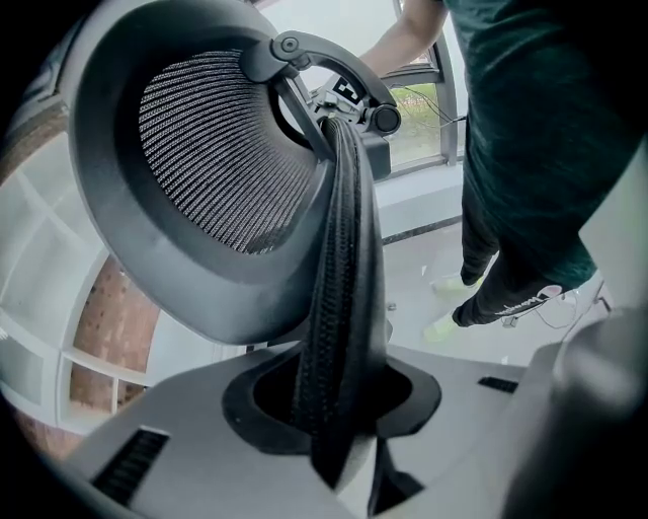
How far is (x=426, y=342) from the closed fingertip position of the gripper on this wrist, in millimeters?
1065

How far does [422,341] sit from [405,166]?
1257mm

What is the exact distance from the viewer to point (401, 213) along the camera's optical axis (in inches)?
39.47

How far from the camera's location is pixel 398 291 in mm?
1060

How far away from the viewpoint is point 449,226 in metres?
1.037

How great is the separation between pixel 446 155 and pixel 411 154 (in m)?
0.275

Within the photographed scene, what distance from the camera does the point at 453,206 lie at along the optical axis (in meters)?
0.893

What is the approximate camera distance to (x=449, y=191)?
0.807 meters

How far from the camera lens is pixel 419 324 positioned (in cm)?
88.5

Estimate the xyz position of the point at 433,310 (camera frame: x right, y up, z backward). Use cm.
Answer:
(73.0, -34.6, -87.8)

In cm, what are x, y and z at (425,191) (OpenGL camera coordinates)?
(66.6, 45.7, -86.2)

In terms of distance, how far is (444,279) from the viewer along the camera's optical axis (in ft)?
3.015

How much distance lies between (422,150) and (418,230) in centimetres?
63.5

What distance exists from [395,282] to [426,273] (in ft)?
0.800

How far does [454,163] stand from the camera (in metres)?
0.844

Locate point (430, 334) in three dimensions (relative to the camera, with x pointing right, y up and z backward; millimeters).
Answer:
(682, -484, -819)

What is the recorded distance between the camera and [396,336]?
0.914 meters

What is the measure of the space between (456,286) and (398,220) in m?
0.630

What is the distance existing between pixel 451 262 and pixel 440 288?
0.726 ft
